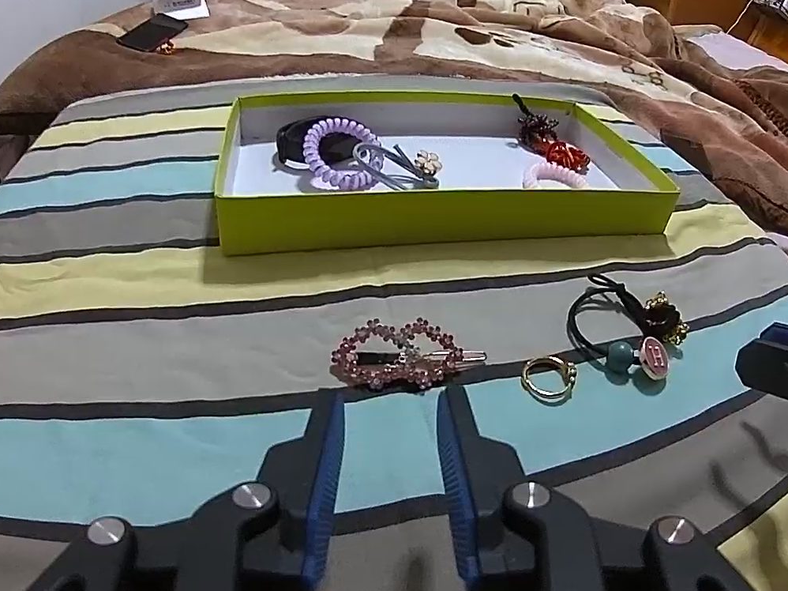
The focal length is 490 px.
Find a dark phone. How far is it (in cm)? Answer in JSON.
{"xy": [159, 28], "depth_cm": 77.6}
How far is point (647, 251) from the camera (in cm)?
27.1
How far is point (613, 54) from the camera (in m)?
0.929
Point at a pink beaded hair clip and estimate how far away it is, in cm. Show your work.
Pixel: (357, 367)
Edge pixels: (332, 353), (485, 353)
Size in pixels = 485 - 332 = 153 px
Actual size ≈ 6.2 cm
Distance from the camera = focal length × actual size / size in pixels = 490 × 6.2 / 153 = 19.9 cm
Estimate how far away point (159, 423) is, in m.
0.159
